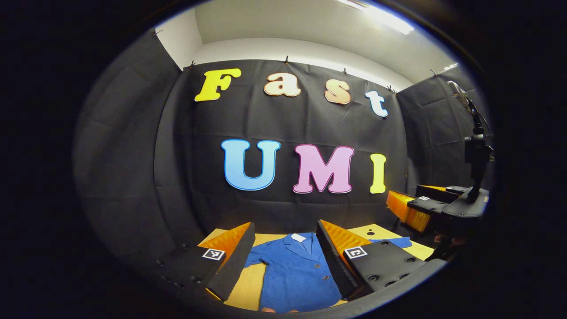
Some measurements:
- the surface at <362, 113> z distance from camera: 31.5 inches
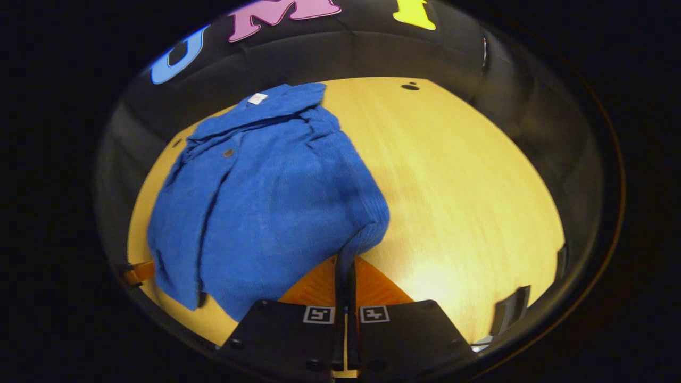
- the surface at <288, 83> z distance from camera: 17.7 inches
